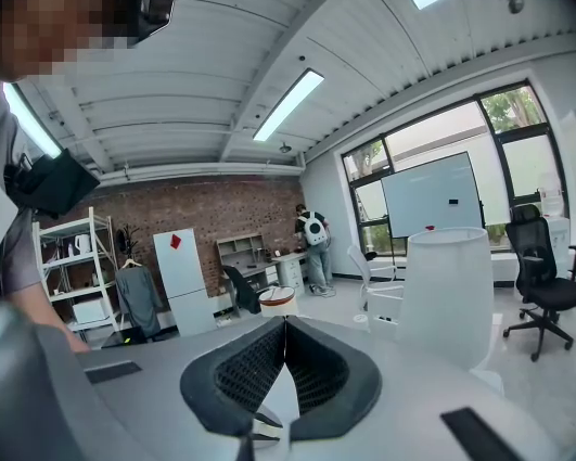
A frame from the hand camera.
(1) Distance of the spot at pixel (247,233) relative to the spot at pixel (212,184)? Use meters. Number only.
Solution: 1.15
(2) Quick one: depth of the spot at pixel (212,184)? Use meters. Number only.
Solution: 2.84
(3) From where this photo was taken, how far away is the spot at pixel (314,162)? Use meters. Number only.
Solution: 3.58
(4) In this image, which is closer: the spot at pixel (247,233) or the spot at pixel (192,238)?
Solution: spot at pixel (192,238)
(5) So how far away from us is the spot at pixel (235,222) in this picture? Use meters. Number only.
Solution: 3.02
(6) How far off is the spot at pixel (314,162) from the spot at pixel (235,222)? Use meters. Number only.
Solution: 2.19
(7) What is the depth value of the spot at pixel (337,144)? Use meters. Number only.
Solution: 3.02
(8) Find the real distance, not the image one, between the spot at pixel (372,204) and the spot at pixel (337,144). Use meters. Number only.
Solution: 1.37
